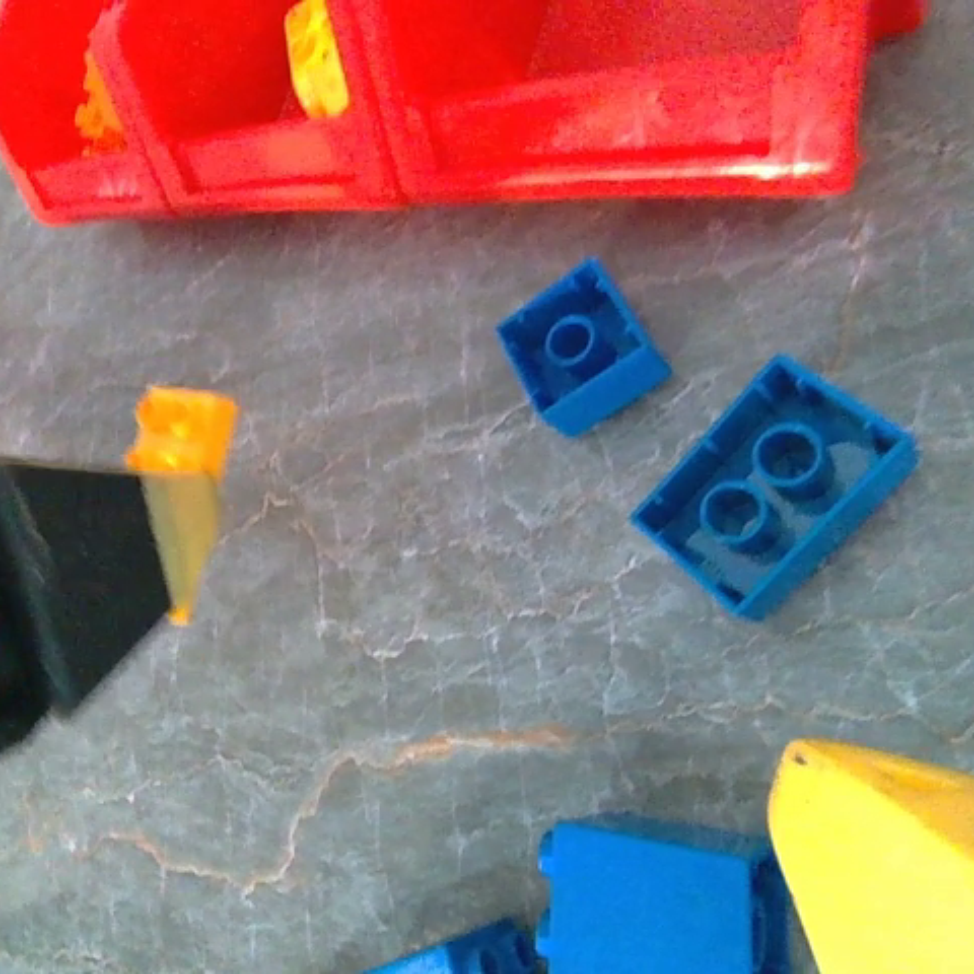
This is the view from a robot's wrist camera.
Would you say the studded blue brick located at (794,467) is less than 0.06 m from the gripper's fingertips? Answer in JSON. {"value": false}
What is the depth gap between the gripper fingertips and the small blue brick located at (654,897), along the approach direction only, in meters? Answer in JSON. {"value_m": 0.031}
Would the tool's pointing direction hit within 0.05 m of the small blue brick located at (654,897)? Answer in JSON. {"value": false}
